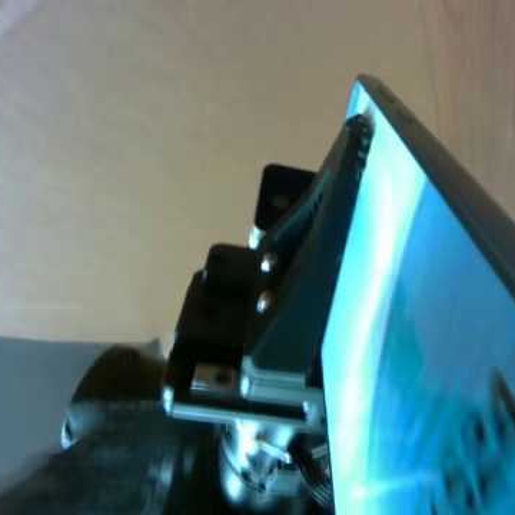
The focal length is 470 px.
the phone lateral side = right
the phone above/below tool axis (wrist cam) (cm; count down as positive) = -2.2
